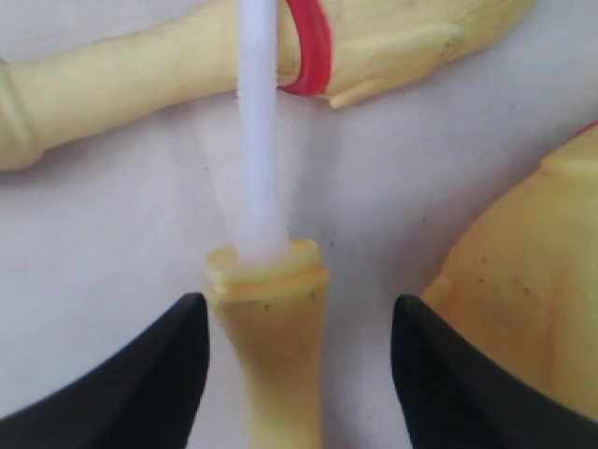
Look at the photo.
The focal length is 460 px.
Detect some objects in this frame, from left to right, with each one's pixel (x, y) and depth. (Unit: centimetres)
- translucent white plastic tube: [263, 238]; 14.1 cm
- yellow rubber chicken: [343, 52]; 15.3 cm
- yellow rubber chicken: [520, 284]; 15.1 cm

